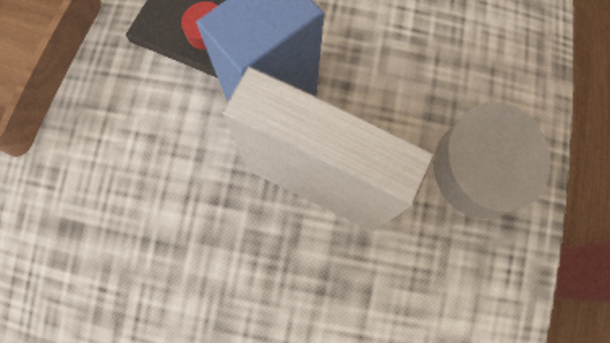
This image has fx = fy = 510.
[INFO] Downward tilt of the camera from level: 78°
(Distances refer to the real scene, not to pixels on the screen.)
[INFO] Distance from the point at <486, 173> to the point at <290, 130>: 120 mm
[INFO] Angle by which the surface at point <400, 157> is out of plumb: 90°
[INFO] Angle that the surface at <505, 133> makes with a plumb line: 90°
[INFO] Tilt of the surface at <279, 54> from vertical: 1°
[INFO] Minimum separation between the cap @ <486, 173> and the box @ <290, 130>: 29 mm
